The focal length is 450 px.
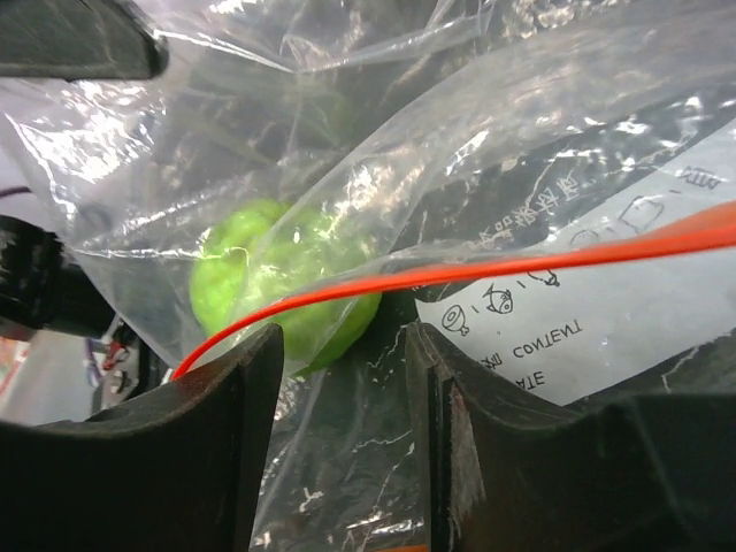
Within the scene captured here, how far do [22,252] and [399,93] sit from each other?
305 millimetres

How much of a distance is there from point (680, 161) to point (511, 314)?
68mm

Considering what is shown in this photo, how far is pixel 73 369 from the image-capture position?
0.51 metres

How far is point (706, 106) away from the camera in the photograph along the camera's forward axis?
132mm

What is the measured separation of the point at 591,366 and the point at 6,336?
427 millimetres

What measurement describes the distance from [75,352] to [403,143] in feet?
1.60

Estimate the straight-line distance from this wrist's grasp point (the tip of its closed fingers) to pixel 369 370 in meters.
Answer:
0.05

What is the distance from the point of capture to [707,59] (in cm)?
13.6

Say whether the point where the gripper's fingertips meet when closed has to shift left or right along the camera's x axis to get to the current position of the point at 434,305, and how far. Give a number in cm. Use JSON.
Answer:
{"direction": "right", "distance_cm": 3.4}

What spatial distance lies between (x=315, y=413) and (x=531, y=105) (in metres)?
0.16

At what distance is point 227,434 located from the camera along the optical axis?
0.09 metres

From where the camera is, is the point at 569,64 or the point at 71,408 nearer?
the point at 569,64

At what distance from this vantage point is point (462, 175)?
0.19 metres

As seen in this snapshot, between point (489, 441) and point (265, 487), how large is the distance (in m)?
0.19

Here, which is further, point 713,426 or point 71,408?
point 71,408

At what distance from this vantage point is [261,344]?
0.12 meters

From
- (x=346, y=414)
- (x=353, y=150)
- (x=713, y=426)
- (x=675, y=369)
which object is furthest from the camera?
(x=353, y=150)

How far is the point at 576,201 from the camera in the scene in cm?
15.1

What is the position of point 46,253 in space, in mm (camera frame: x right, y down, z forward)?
(-257, -21, 356)

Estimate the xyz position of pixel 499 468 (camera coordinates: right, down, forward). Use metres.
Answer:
(0.017, 0.024, 0.058)

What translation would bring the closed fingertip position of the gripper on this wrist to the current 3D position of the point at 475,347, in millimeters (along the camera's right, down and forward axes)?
(46, 7, 12)

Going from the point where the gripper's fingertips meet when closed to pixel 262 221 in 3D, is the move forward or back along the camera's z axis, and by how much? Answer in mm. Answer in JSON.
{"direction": "forward", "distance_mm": 32}

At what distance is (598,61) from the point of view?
161 millimetres

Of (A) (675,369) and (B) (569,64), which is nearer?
(A) (675,369)

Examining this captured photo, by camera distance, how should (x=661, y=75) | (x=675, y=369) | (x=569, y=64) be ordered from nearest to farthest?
(x=675, y=369)
(x=661, y=75)
(x=569, y=64)

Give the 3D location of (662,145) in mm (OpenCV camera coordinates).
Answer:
(90, -41, 137)

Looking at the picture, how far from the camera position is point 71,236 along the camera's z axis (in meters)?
0.38
